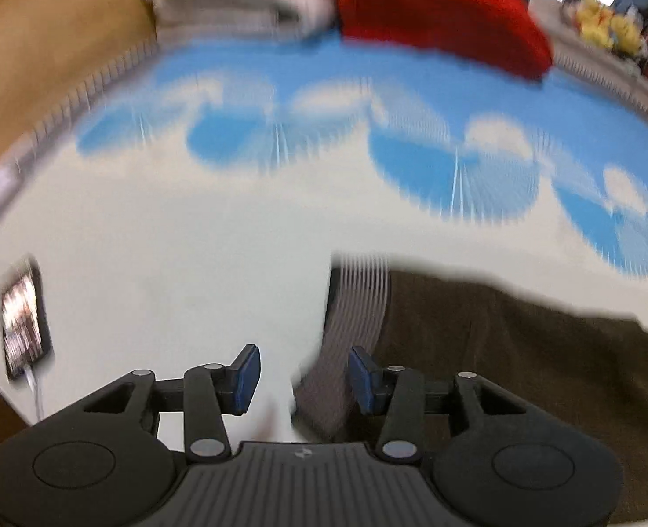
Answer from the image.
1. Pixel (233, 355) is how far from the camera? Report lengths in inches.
10.3
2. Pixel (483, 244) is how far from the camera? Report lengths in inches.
13.2
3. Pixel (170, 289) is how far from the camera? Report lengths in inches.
11.7
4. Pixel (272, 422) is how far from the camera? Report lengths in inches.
9.1
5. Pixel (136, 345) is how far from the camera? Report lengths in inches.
10.3
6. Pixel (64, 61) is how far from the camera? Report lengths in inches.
19.8
